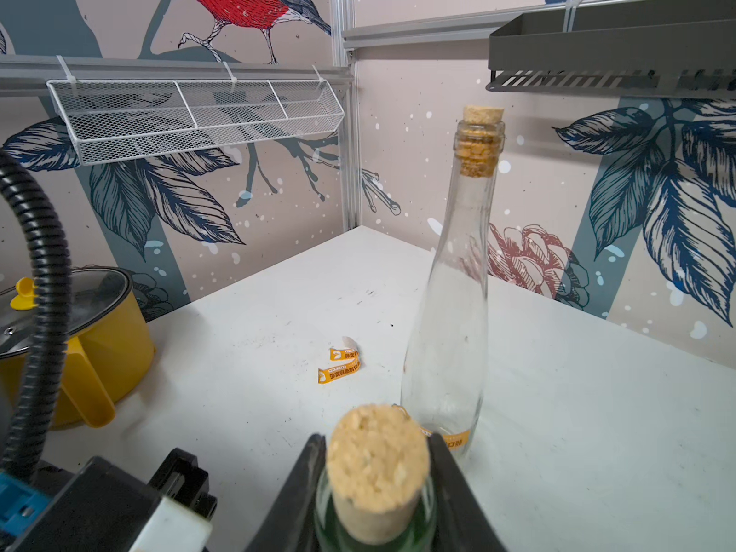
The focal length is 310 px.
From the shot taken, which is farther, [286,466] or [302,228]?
[302,228]

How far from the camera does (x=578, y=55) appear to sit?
337 millimetres

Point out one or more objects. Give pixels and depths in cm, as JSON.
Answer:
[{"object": "rough cork stopper", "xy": [378, 459], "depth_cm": 6.7}]

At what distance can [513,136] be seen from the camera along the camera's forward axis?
56.5cm

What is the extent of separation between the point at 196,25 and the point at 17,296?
1.496 feet

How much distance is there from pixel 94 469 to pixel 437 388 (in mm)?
209

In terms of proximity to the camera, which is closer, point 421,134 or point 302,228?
point 421,134

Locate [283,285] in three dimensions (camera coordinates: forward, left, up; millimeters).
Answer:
(631, 169, -18)

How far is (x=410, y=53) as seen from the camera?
0.633 meters

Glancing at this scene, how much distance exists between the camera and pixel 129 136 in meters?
0.434

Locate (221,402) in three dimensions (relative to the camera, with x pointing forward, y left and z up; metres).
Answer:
(0.413, 0.192, -0.154)

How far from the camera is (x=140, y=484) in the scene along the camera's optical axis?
104 mm

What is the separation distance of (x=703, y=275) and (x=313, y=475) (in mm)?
641

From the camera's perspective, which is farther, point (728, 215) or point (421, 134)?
point (421, 134)

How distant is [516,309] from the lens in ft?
1.827

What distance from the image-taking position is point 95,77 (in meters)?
0.415

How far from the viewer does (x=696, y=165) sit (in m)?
0.418

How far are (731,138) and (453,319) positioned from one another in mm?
483
